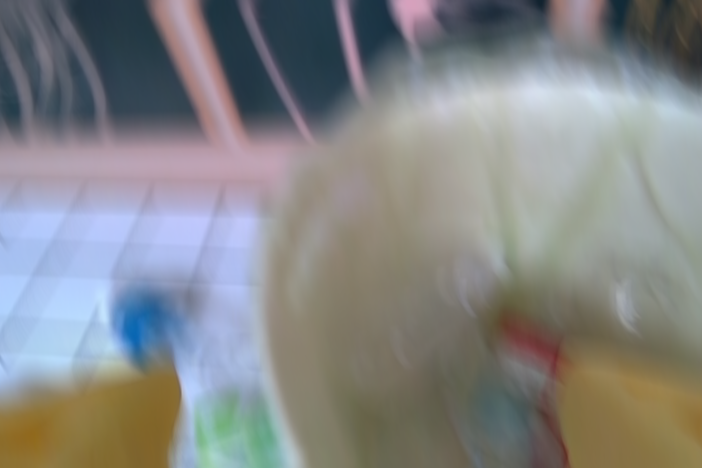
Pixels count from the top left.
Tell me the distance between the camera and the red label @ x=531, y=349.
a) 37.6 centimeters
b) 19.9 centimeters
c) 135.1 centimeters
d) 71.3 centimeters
a) 37.6 centimeters
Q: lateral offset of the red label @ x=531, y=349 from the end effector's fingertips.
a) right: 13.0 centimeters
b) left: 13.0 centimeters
a) right: 13.0 centimeters
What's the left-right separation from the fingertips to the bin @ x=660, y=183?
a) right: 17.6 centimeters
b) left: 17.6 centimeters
a) right: 17.6 centimeters
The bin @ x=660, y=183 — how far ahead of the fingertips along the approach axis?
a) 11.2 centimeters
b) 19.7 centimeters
b) 19.7 centimeters
